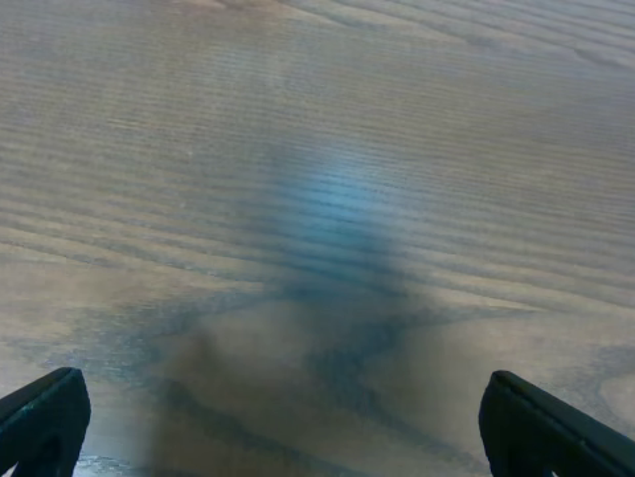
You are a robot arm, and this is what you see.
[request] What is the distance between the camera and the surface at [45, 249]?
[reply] It's 179 mm away.
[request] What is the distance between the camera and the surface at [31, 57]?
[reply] It's 221 mm away.
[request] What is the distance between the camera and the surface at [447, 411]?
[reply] It's 184 mm away.
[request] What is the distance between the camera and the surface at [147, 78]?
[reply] It's 229 mm away.
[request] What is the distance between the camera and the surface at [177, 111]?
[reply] It's 223 mm away.
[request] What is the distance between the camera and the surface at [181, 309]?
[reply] It's 180 mm away.
